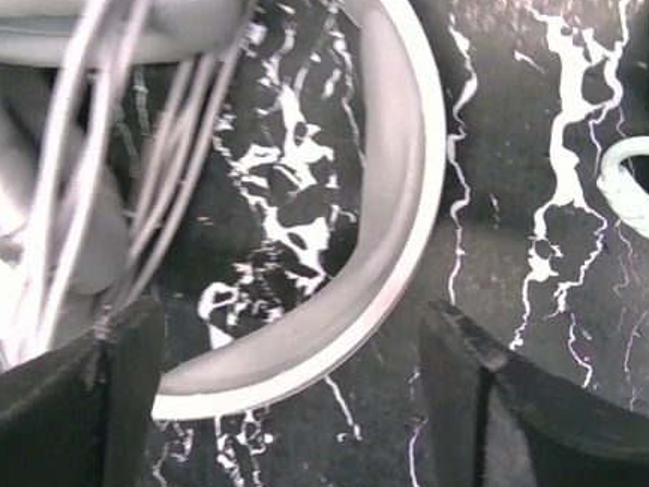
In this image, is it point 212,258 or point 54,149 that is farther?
point 212,258

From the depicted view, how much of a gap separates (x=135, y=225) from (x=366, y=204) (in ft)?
0.38

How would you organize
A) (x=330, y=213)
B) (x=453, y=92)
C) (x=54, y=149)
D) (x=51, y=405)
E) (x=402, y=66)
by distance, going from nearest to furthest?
(x=51, y=405) → (x=54, y=149) → (x=402, y=66) → (x=453, y=92) → (x=330, y=213)

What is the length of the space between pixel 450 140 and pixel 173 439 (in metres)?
0.19

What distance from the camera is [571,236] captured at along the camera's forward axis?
0.23 m

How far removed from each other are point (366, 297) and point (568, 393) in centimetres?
11.0

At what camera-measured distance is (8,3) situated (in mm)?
173

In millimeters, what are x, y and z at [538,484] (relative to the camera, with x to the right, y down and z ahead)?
(24, 27, 73)

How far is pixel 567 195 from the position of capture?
0.22 meters

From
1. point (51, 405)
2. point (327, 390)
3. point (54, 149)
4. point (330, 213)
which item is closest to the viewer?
point (51, 405)

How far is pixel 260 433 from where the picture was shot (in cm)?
29.5

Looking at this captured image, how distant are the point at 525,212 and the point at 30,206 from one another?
16.7cm

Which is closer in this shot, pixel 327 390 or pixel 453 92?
pixel 453 92

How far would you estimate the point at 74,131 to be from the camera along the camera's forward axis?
0.594 ft

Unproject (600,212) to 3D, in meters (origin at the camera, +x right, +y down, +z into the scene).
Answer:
(0.094, -0.011, 0.222)

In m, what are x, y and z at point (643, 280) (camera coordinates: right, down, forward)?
(0.110, 0.013, 0.223)

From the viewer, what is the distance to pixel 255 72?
25.1 cm

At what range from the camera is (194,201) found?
0.905ft

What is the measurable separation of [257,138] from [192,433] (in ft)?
0.48

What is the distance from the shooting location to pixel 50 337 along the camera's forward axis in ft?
0.65

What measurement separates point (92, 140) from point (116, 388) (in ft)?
0.30

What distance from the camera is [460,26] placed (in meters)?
0.22

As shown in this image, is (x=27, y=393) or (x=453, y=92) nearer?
(x=27, y=393)
